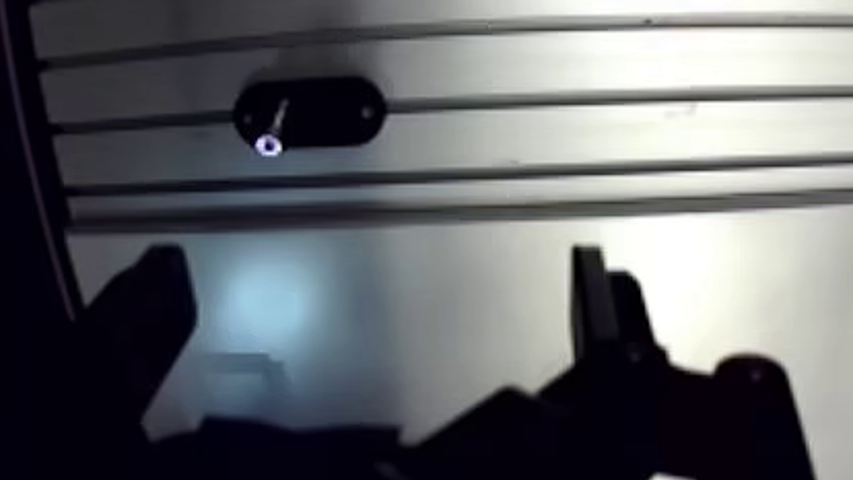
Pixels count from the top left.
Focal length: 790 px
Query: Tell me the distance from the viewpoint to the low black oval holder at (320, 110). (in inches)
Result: 19.9in
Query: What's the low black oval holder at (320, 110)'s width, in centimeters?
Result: 4.5cm
